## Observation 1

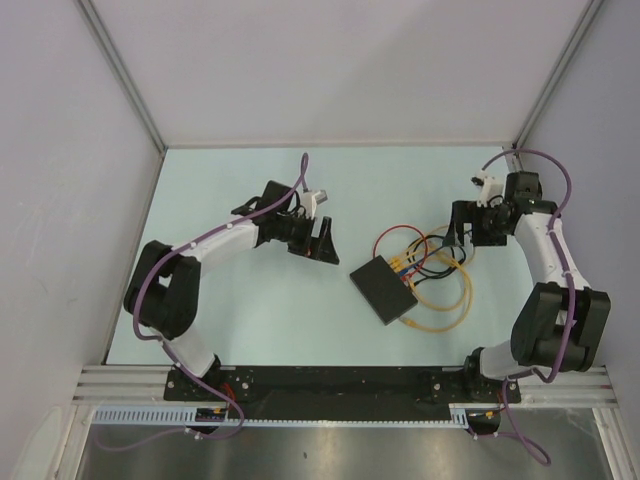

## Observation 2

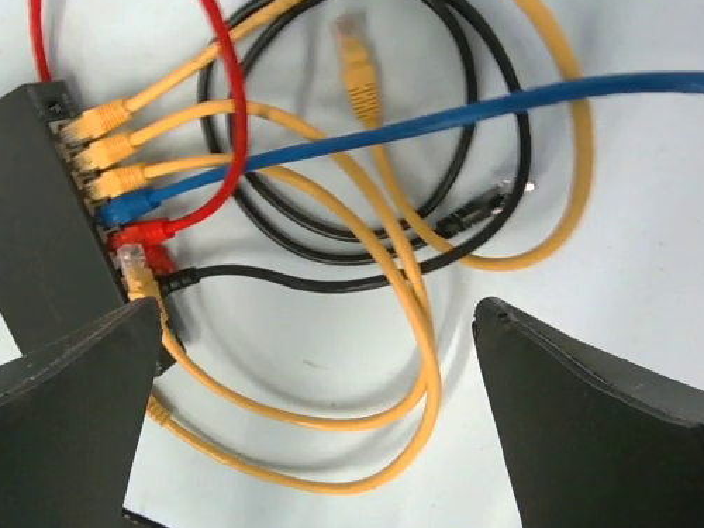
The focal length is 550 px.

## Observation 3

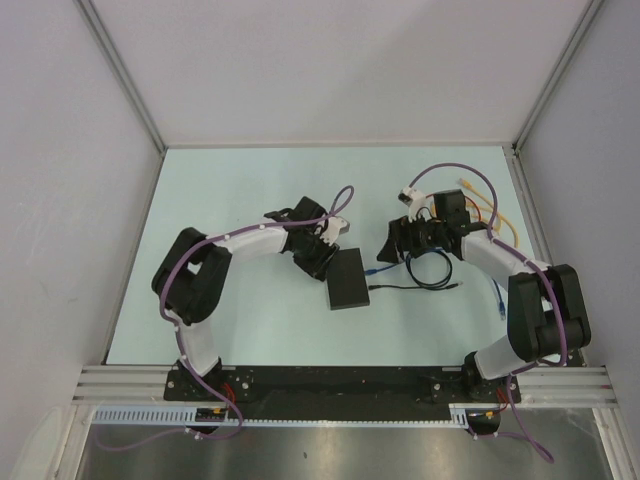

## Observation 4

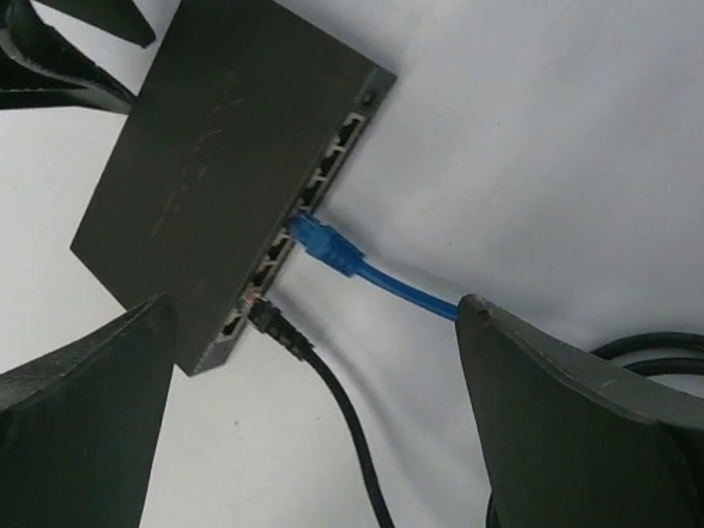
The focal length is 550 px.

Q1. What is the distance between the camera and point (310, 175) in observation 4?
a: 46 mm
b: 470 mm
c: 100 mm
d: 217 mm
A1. d

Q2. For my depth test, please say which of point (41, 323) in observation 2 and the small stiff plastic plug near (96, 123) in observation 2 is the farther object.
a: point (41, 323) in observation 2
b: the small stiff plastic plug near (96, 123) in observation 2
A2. a

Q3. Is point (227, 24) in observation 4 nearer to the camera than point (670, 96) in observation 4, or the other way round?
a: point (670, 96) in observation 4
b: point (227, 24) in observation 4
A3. a

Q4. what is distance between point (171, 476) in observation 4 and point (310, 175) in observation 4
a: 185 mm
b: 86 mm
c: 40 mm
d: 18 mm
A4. a

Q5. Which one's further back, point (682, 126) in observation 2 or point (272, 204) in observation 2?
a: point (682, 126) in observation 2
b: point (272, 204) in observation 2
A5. b

